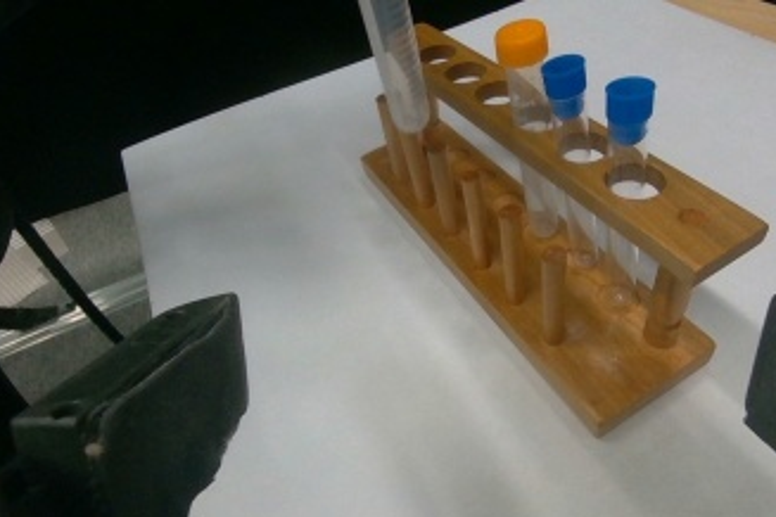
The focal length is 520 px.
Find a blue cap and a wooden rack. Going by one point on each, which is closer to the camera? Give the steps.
Blue cap: pixel (563, 72), depth ~ 18.9 cm
Wooden rack: pixel (613, 354), depth ~ 22.9 cm
Depths: 18.9 < 22.9
Closer to the camera: blue cap
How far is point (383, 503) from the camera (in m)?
0.215
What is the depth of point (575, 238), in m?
0.263
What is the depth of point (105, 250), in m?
1.377
